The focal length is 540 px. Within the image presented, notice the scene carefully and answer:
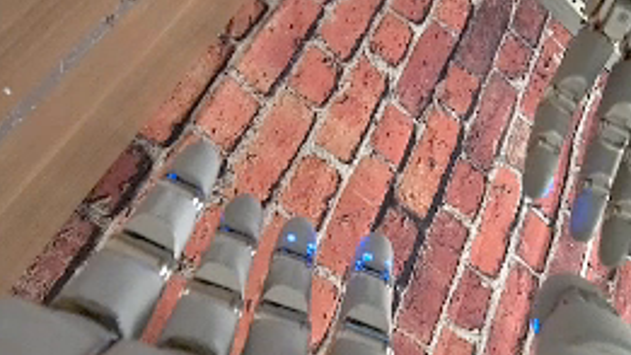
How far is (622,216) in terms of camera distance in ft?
0.919

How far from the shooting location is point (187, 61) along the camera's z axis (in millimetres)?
665

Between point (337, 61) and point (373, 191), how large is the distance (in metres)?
0.190

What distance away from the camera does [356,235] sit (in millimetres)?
698

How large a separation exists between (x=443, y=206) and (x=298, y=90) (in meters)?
0.255

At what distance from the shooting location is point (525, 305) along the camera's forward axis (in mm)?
759

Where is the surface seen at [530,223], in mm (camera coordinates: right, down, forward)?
(339, 69, 824)

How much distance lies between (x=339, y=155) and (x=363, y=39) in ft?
0.646

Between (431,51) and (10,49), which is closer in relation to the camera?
(10,49)

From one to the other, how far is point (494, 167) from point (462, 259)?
167 millimetres

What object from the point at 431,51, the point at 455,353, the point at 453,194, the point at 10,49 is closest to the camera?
the point at 10,49

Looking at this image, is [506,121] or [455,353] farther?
[506,121]

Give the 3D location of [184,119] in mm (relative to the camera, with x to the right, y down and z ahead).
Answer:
(-156, -61, 675)

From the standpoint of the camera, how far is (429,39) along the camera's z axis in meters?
0.892

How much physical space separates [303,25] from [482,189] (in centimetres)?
34.7

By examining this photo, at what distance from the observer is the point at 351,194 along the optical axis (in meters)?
0.719

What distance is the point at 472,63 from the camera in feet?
2.984

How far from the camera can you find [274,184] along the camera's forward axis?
68.3 cm

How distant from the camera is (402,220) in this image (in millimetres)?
735

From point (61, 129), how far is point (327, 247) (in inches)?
13.76

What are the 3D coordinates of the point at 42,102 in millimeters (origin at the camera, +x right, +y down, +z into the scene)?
(-171, -41, 356)

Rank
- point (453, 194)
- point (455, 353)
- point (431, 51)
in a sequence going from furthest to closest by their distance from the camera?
point (431, 51) > point (453, 194) > point (455, 353)
